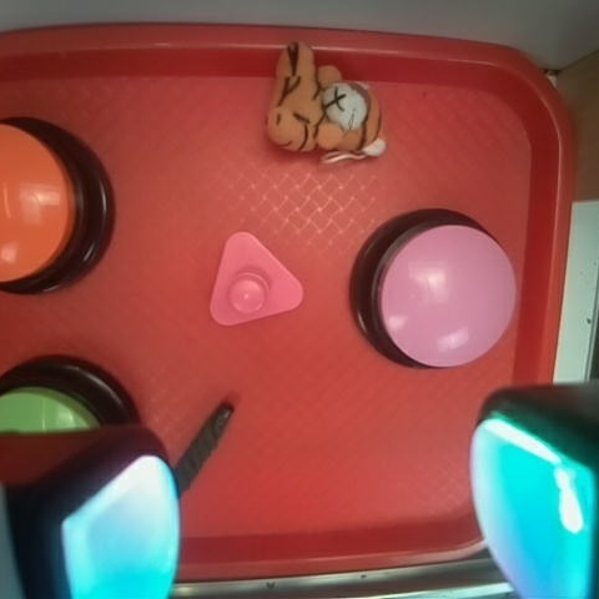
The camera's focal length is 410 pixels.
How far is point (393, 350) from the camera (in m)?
0.21
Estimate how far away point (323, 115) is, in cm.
18.1
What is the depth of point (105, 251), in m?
0.20
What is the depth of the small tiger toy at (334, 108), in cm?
18.7
